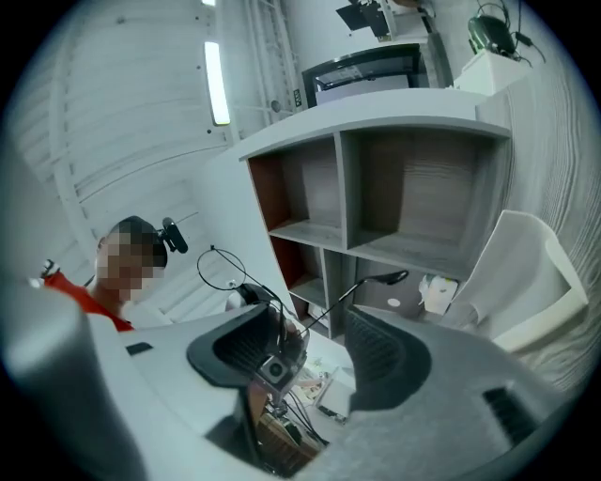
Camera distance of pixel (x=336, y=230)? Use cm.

41.1 cm

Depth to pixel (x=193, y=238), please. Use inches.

63.1 in

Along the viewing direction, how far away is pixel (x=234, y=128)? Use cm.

148.5 cm

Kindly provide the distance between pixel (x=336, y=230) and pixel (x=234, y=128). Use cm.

203.7 cm

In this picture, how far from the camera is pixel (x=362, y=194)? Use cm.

35.6 cm

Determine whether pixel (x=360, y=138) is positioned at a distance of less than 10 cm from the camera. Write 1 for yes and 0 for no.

0

